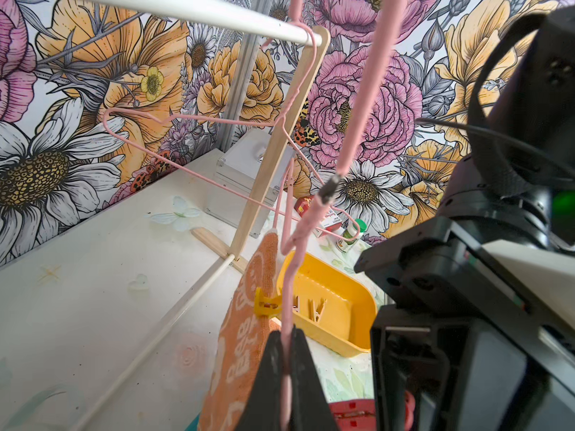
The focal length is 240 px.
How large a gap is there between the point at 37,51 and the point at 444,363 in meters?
0.494

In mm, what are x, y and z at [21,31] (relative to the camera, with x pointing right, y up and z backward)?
(-312, 203, -278)

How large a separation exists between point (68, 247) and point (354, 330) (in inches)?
24.23

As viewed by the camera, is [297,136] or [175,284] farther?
[297,136]

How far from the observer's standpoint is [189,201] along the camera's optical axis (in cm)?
65.3

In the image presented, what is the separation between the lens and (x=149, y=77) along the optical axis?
47.4cm

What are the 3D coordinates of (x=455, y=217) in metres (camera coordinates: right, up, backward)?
(0.094, -0.001, -0.134)

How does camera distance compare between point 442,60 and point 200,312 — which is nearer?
point 200,312

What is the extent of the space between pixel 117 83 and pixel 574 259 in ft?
1.867

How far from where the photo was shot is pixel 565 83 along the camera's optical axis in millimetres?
94

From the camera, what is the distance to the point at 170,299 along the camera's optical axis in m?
0.469

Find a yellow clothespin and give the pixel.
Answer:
(267, 304)

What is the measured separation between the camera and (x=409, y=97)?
25.76 inches

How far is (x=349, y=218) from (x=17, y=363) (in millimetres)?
828

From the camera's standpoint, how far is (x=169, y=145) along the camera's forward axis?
2.116ft

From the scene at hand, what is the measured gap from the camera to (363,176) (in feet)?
2.634

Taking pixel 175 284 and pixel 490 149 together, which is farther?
pixel 175 284

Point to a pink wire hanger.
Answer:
(298, 238)

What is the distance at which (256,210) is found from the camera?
18.60 inches

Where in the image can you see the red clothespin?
(351,414)
